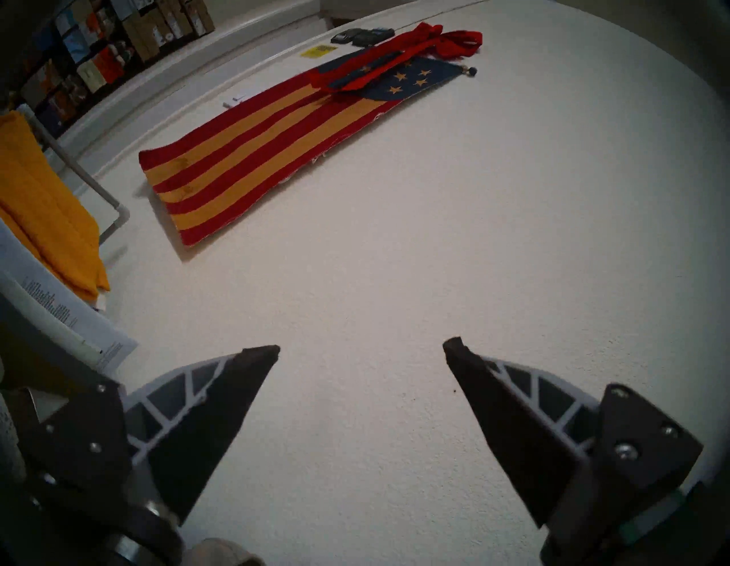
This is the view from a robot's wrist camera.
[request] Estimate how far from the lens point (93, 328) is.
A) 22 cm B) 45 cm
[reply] A
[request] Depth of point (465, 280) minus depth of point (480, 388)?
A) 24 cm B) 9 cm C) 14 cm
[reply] A
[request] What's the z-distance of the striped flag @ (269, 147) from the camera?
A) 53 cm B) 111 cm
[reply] A
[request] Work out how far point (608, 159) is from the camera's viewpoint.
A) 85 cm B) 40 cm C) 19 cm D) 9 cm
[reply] B
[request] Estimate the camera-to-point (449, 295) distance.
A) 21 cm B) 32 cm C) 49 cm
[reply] B
